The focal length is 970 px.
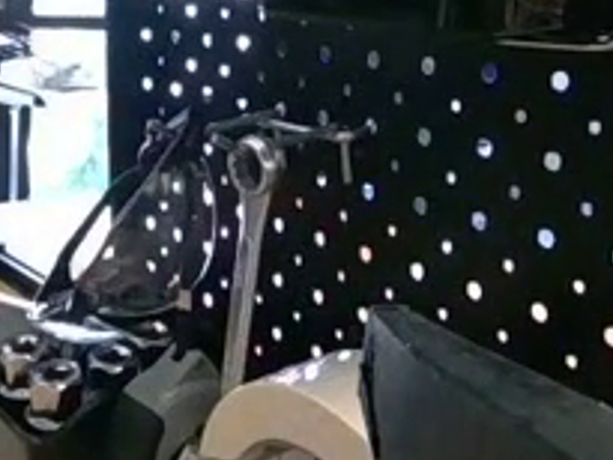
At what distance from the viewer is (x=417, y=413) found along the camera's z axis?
0.10 m

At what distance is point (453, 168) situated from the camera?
1.169 ft

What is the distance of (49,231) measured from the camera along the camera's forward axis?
2.959 feet

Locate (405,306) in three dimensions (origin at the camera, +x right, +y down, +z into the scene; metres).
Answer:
(0.034, 0.028, 0.381)

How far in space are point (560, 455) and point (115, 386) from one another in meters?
0.34

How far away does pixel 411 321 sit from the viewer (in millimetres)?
108

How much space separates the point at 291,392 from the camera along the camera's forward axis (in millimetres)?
295

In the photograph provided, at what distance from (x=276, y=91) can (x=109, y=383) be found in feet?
0.46

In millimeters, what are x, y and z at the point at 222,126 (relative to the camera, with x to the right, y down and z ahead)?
(-34, -41, 386)

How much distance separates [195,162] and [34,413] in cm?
13.3

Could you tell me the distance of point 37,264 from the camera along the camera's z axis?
31.67 inches

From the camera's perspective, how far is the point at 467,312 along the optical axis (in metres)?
0.36

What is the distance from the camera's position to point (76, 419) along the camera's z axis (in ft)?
1.28

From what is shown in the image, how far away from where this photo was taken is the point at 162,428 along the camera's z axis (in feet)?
1.24

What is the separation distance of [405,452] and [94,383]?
1.044ft

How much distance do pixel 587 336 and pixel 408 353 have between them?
24.5 cm

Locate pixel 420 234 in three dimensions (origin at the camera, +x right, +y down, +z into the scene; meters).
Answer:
(0.039, 0.001, 0.373)
